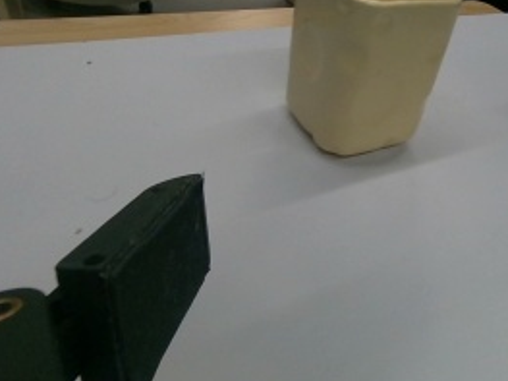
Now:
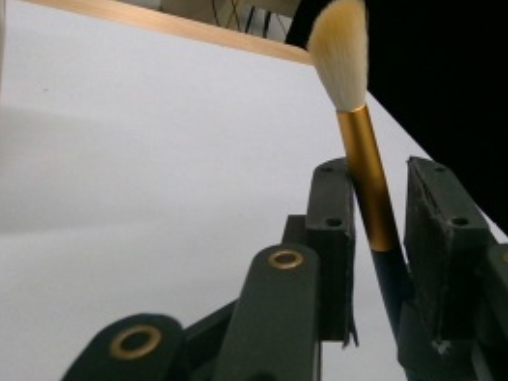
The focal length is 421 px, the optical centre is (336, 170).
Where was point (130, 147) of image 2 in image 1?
[450, 103]
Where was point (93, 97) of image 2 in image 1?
hidden
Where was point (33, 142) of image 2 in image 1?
hidden
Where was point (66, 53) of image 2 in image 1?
hidden
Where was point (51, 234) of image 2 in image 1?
[456, 157]
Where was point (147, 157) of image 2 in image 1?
[462, 107]
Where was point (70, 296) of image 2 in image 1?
[490, 185]
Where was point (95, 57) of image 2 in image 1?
hidden
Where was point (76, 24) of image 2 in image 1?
hidden
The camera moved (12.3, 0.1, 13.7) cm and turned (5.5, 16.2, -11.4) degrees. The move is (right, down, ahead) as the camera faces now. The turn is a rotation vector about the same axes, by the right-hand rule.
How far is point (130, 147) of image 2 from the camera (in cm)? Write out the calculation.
Same point in image 1: (450, 103)
Lens distortion: small
Corrected for the turn = (450, 103) rotated by (-5.5, -16.2, 11.4) degrees = (335, 157)
Shift in x = 335 − 130 = 205 px
Pixels from centre = 335 − 336 = -1 px
Depth = (focal length × move right − pixels from centre × move ahead) ÷ shift = (421 × 12.3 − (-1) × 13.7) ÷ 205 = (5178.3 − (-13.7)) ÷ 205 = 5192 ÷ 205 = 25.3 cm
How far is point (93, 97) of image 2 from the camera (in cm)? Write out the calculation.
Same point in image 1: hidden, so can't triangulate
Depth ≈ 27.1 cm
